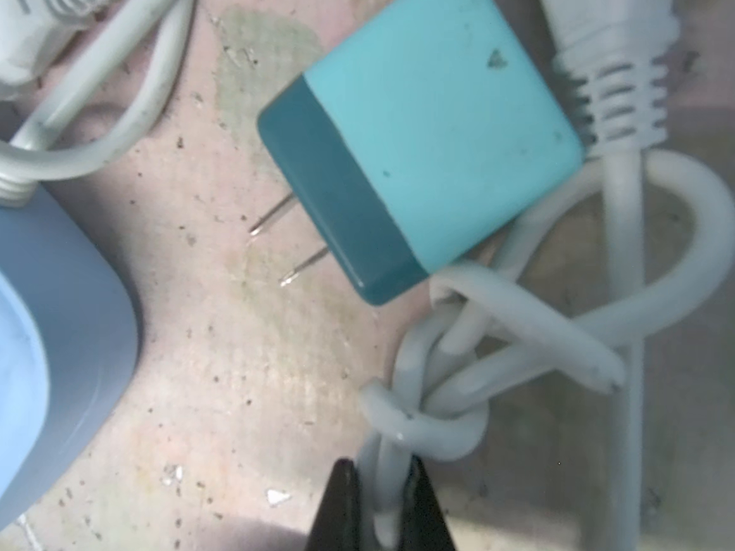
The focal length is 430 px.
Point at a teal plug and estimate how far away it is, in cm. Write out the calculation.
Pixel: (420, 134)
Edge pixels: (308, 214), (527, 55)
Size in the image = √((527 - 308)² + (214 - 55)²) = 271 px
Real size ≈ 4.4 cm
Depth = focal length · real size / size in the image = 430 · 4.4 / 271 = 7.0 cm
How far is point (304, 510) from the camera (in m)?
0.12
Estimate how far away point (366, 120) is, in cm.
7.3
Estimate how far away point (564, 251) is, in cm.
9.4
